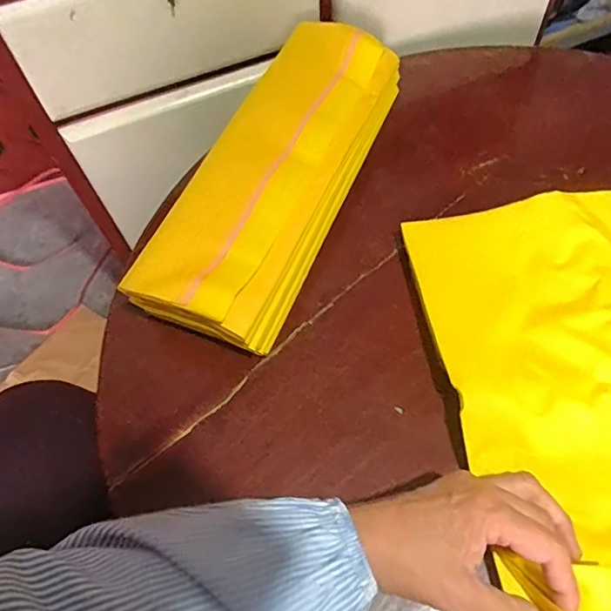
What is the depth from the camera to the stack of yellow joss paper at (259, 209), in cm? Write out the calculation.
Opposite edges: (341, 23), (189, 327)
Actual size across the line of sight ≈ 31.9 cm
Apparent size = √((341 − 189)² + (327 − 23)²) = 340 px
Focal length ≈ 520 px
Distance from the camera = focal length × actual size ÷ apparent size = 520 × 31.9 ÷ 340 = 48.8 cm
